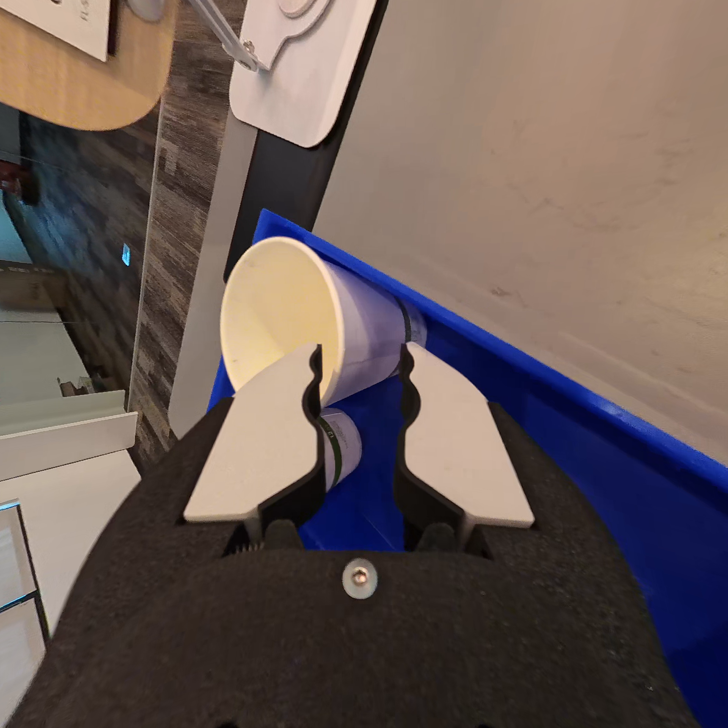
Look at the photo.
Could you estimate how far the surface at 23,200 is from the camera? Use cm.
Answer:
Close to 455.1 cm.
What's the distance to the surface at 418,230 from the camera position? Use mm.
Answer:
Depth: 217 mm.
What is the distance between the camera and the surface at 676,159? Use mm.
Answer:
About 140 mm.
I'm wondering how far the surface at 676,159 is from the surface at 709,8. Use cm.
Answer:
About 5.9 cm, straight-line.
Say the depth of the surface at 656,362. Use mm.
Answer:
I'd say 150 mm.
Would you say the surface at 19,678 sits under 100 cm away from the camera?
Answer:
nope
